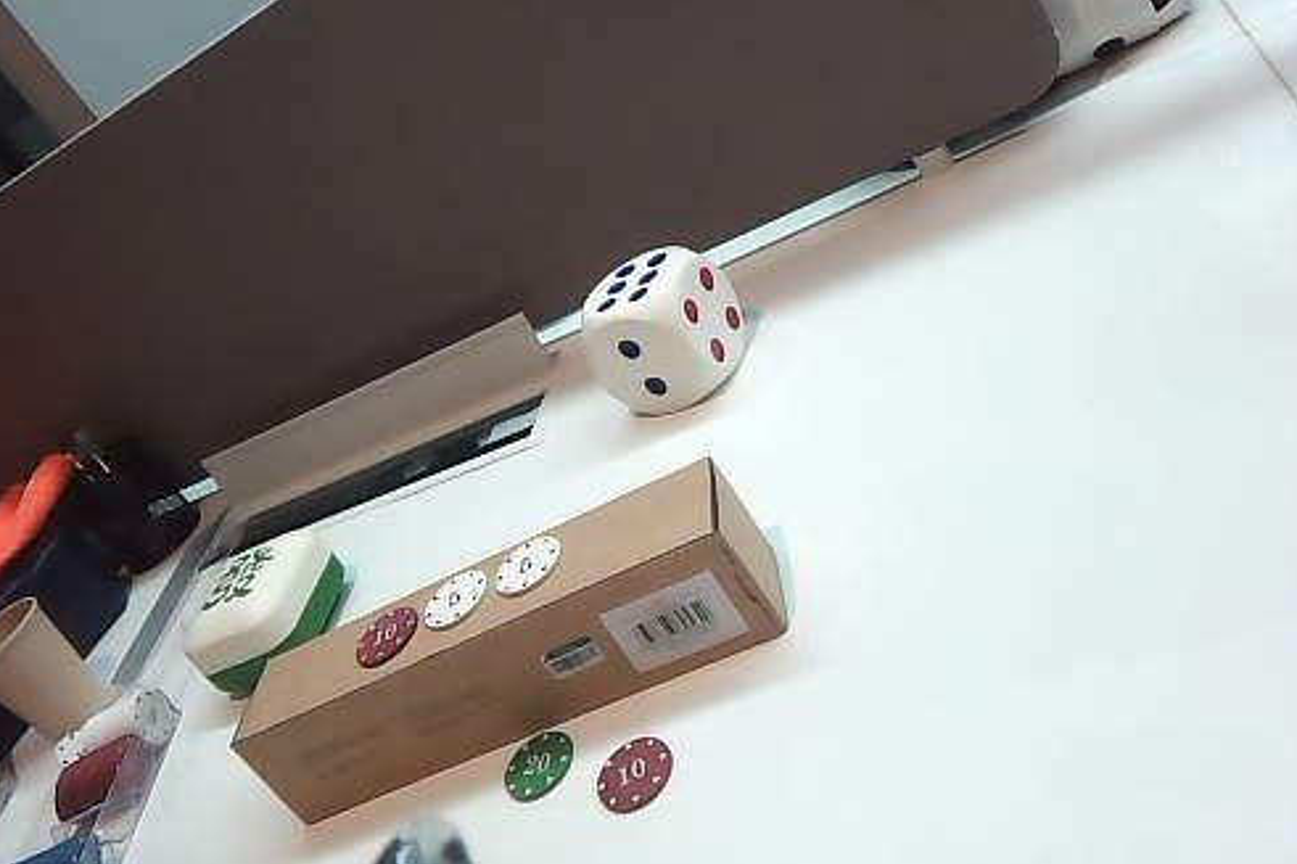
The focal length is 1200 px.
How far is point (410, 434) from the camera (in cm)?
101.4
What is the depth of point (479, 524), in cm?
81.9
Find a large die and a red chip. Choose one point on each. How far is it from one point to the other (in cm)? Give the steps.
Large die: pixel (661, 328), depth ≈ 74.8 cm
Red chip: pixel (386, 640), depth ≈ 62.3 cm
Gap in the image plane ≈ 22.8 cm
Depth gap = 74.8 - 62.3 = 12.5 cm
Straight-line distance = sqrt(gap in the image plane^2 + depth gap^2) = sqrt(22.8^2 + 12.5^2) = 26.0 cm
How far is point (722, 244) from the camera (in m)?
0.906
